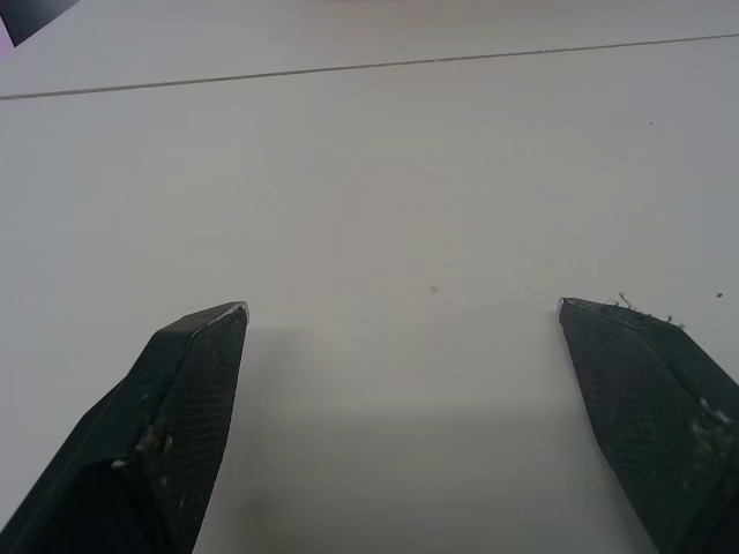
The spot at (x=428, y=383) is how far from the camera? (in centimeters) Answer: 10 cm
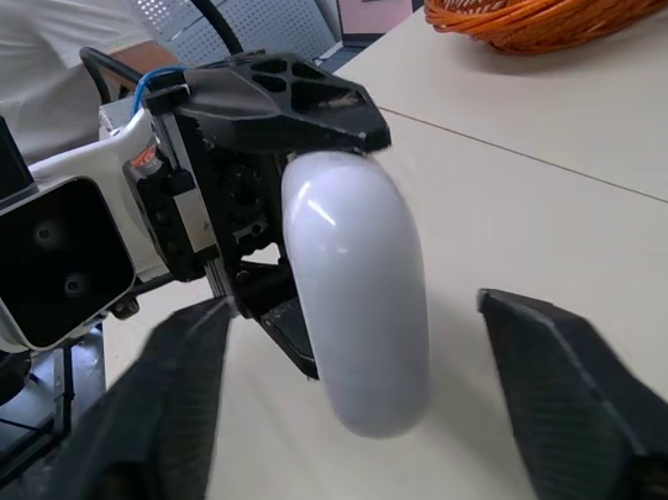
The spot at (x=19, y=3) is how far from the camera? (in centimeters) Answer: 78 cm
